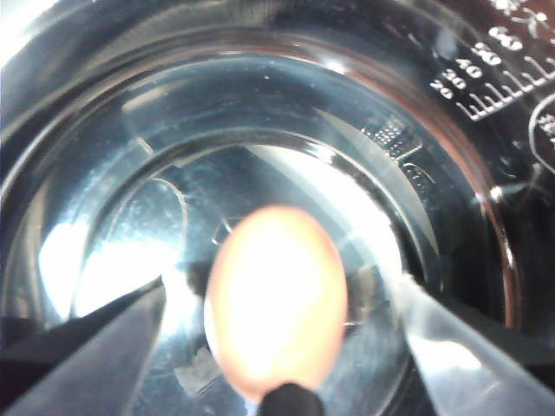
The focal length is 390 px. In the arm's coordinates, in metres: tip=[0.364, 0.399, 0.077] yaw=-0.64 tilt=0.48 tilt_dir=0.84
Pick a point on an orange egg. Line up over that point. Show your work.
Orange egg: at (277, 299)
Going straight down, the gripper lands at: (284, 282)
Offset right in the picture: about -0.003 m
Offset up in the picture: about -0.002 m
Picture right, in the arm's axes = (cos(yaw), sin(yaw)) = (cos(-0.64), sin(-0.64)) = (0.802, -0.597)
Picture up, in the arm's axes = (-sin(yaw), cos(yaw)) = (0.597, 0.802)
Move = offset right * picture right + offset up * picture up = -0.003 * (0.802, -0.597) + (-0.002) * (0.597, 0.802) = (-0.004, 0.000) m
New position = tip + move = (0.364, 0.399) + (-0.004, 0.000) = (0.360, 0.399) m
Length of the move = sqrt((-0.004)^2 + 0.000^2) = 0.004 m
Lined up to begin with (within 0.02 m)? 0.004 < 0.02, so yes
